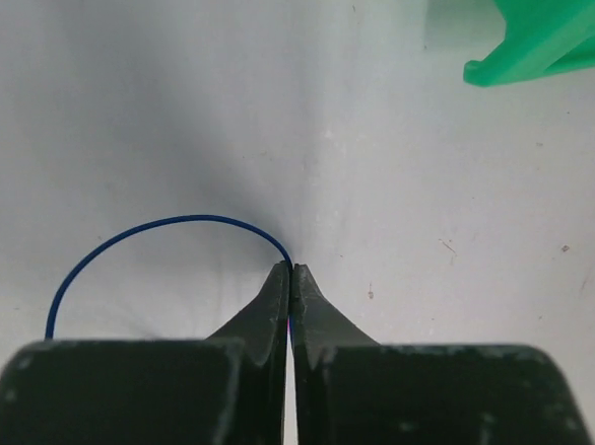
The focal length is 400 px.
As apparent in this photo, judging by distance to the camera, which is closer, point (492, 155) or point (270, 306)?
point (270, 306)

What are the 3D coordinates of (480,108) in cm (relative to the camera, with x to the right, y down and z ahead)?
(6.8, -4.2, 14.7)

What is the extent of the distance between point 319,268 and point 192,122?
76mm

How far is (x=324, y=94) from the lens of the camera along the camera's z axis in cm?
12.8

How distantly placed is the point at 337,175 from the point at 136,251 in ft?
0.25

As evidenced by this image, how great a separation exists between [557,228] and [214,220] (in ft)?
0.53

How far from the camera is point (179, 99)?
0.12m

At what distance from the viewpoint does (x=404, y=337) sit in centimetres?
19.9

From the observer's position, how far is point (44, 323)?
14.1 cm

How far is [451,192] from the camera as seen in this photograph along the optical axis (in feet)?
0.53

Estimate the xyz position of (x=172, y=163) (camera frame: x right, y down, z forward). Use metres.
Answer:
(-0.040, -0.019, 0.126)

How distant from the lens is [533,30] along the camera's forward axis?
86 mm

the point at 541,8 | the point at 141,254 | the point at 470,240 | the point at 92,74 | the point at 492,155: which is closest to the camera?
the point at 541,8

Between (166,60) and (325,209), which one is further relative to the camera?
(325,209)

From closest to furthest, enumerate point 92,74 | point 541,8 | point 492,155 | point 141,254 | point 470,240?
1. point 541,8
2. point 92,74
3. point 141,254
4. point 492,155
5. point 470,240

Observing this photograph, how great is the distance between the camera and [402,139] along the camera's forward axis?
0.472ft

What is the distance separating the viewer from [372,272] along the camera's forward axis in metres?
0.17

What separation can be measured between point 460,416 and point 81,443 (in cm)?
2.9

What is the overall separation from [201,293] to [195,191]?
43 millimetres

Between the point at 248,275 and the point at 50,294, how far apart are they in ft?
0.23

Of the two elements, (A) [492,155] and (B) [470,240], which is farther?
(B) [470,240]

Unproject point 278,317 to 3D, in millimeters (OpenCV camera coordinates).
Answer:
(-4, 23, 94)

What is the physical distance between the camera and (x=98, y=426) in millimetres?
30
